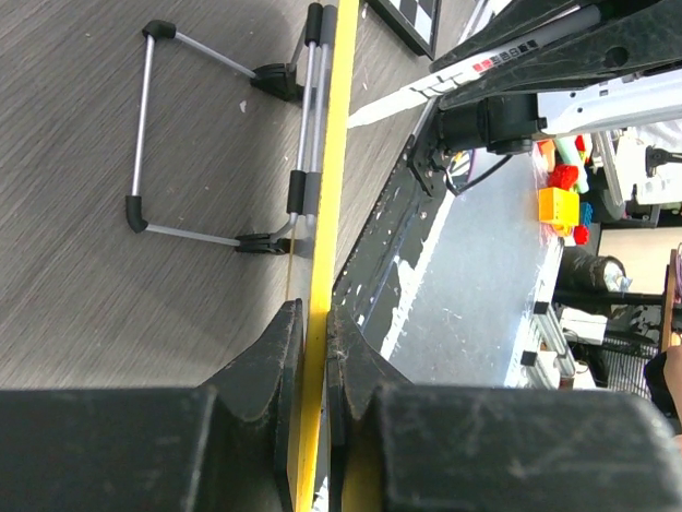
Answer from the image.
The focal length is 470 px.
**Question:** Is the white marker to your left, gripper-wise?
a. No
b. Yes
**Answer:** a. No

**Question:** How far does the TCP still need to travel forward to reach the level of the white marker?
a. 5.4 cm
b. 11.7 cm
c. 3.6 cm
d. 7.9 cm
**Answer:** b. 11.7 cm

